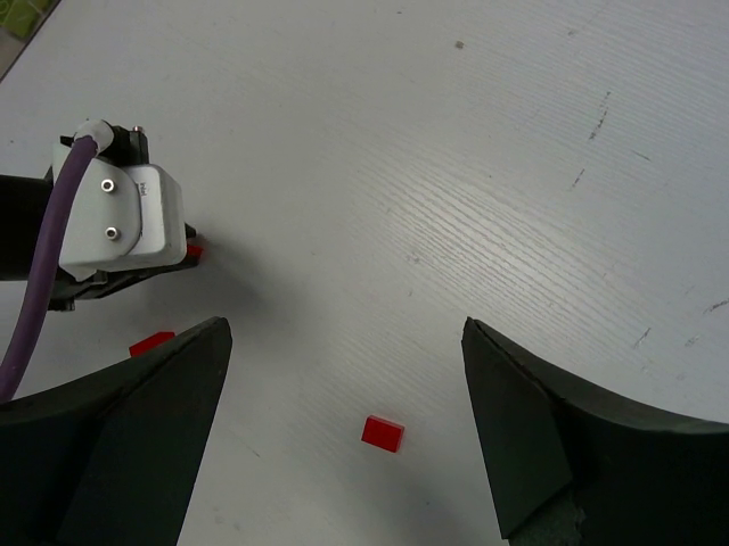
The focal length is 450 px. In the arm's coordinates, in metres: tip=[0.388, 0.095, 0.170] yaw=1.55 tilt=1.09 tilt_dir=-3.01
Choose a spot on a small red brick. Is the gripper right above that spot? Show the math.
Small red brick: pixel (381, 432)
Where the gripper would land: (419, 345)
Gap right in the image ≈ -0.025 m
Gap up in the image ≈ -0.057 m
Image right, in the arm's axes = (cos(yaw), sin(yaw)) = (cos(1.55), sin(1.55)) = (0.021, 1.000)
Image up, in the arm's axes = (-sin(yaw), cos(yaw)) = (-1.000, 0.021)
Move = gap right * image right + gap up * image up = -0.025 * (0.021, 1.000) + (-0.057) * (-1.000, 0.021) = (0.056, -0.026) m
New position = tip + move = (0.388, 0.095) + (0.056, -0.026) = (0.444, 0.069) m
Distance to move = sqrt(0.056^2 + (-0.026)^2) = 0.062 m
Lined up (within 0.02 m)? 0.062 >= 0.02, so no
